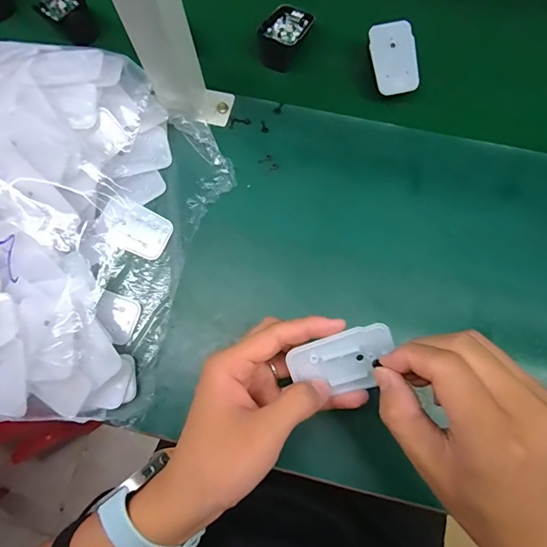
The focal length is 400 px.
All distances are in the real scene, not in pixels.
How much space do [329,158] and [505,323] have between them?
225 mm

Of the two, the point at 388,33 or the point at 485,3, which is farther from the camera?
the point at 485,3

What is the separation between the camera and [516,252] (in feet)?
1.241

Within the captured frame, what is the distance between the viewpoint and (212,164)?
402 mm

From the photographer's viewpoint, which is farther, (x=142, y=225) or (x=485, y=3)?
(x=485, y=3)

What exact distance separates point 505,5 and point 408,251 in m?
0.549

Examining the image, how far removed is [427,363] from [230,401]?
0.118m

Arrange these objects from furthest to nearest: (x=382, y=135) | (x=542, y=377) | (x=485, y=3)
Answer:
(x=485, y=3)
(x=382, y=135)
(x=542, y=377)

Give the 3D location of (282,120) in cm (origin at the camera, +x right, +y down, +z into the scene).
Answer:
(1.0, -15.9, 41.4)

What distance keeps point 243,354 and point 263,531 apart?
24.2 centimetres

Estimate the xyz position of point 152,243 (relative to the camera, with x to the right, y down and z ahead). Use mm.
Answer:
(-119, -29, 392)

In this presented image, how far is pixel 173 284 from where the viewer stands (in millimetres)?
374

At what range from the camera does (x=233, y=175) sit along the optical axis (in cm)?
39.8

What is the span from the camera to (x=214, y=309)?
1.244ft

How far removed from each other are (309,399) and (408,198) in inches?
9.45

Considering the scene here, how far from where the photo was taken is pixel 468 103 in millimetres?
699

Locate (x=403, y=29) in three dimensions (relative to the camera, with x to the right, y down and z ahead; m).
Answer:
(0.132, -0.247, 0.404)

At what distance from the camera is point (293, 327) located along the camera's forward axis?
257 millimetres

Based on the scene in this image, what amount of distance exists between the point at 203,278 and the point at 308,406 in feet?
0.600

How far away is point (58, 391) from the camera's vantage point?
0.333 meters

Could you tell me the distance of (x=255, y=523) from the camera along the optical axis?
1.301 ft

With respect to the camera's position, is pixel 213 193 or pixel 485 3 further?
pixel 485 3

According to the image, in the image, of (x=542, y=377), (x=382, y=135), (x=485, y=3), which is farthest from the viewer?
(x=485, y=3)
